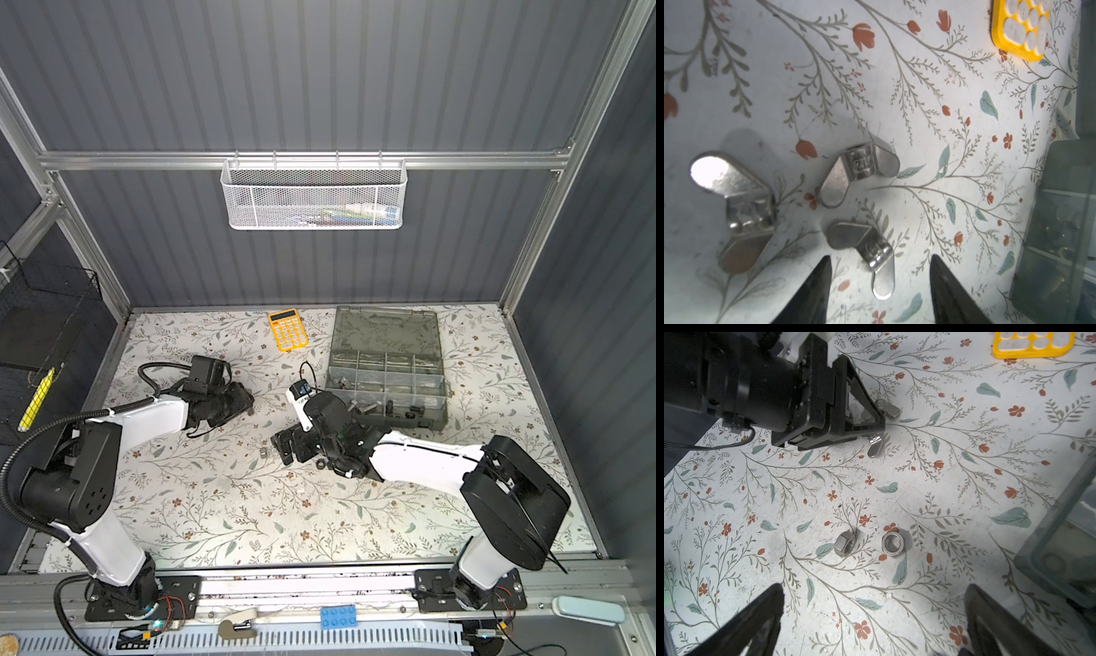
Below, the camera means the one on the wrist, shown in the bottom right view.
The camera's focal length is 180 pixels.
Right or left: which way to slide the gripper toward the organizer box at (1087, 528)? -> Right.
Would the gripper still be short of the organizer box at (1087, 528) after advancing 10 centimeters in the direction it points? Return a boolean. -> False
